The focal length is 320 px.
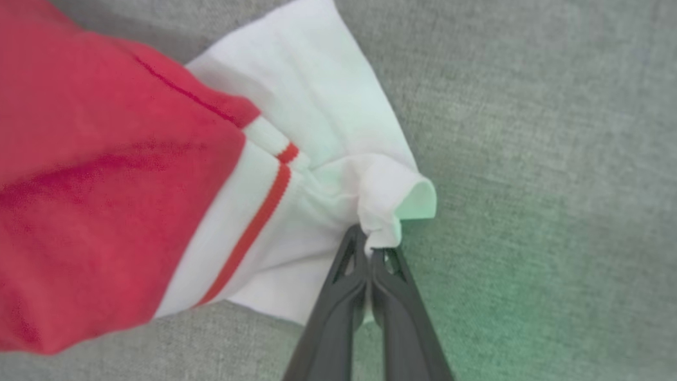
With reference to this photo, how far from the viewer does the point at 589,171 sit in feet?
0.291

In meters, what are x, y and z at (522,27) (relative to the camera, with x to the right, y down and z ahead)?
(0.054, -0.048, 0.090)

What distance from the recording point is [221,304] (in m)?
0.111

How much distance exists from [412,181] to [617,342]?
0.085m

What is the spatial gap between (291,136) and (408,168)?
37 millimetres

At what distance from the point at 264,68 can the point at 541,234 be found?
9.8 centimetres

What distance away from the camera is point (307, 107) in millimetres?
98

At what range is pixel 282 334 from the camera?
0.357 feet

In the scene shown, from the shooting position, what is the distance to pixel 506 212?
0.304 ft

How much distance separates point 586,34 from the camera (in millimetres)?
88

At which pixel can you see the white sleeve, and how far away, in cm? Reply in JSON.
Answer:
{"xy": [310, 107], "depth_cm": 9.8}

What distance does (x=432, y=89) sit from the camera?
94 millimetres

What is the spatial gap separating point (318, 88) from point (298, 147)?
0.018 m

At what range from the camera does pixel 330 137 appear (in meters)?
0.098

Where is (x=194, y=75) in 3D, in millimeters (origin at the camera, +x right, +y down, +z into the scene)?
(-44, -35, 101)
